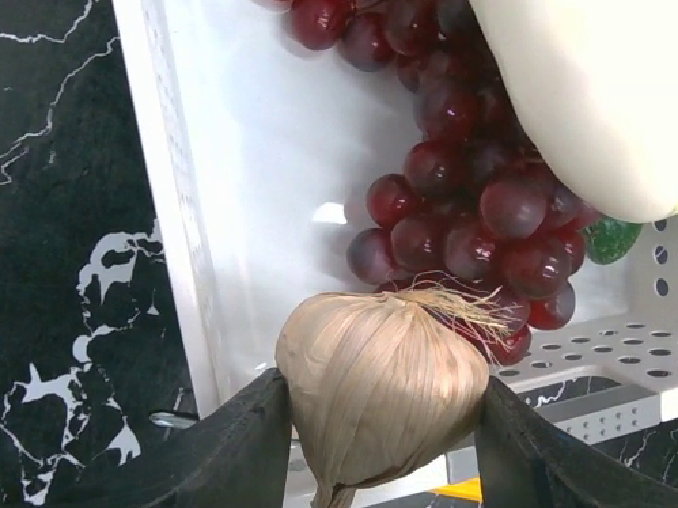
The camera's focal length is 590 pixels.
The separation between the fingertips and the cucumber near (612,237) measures 14cm.
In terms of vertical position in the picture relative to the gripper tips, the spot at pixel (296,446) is further down.
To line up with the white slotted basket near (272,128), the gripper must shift left.
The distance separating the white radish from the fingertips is 10cm.
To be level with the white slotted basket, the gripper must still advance 11cm.
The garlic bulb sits 3cm from the gripper's fingertips.
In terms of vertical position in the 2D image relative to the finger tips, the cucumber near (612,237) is further up.
